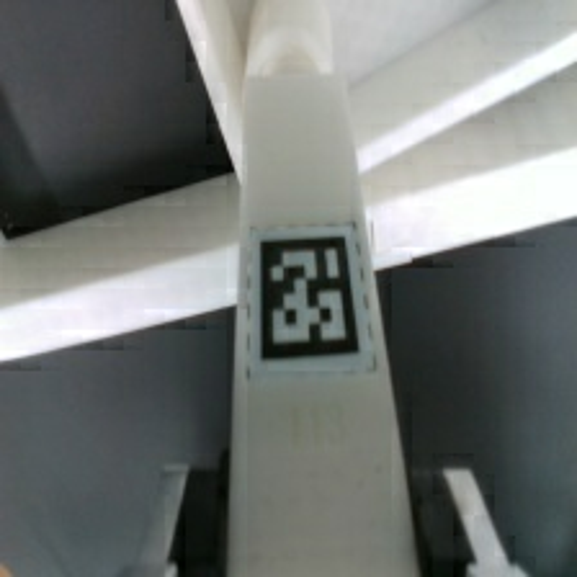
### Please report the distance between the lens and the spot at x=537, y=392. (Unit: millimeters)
About 260 mm.

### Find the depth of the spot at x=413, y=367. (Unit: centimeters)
About 24.9 cm.

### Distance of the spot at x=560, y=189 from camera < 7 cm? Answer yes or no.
No.

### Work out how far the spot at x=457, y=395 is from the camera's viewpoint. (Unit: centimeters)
About 26.2 cm.

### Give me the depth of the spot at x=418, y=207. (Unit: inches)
About 6.5 in.

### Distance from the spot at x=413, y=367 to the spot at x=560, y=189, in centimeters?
About 10.7 cm.

